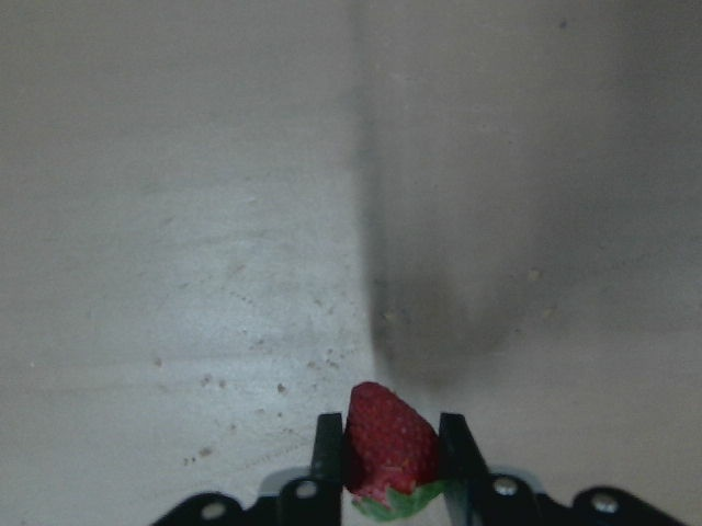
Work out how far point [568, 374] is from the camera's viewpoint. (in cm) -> about 17.7 cm
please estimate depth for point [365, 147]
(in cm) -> about 16.7 cm
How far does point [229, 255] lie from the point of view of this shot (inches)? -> about 7.1 in
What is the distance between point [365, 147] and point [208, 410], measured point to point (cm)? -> about 11.3 cm
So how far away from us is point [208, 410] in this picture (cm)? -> about 19.3 cm
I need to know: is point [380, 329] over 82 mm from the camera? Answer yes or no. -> yes
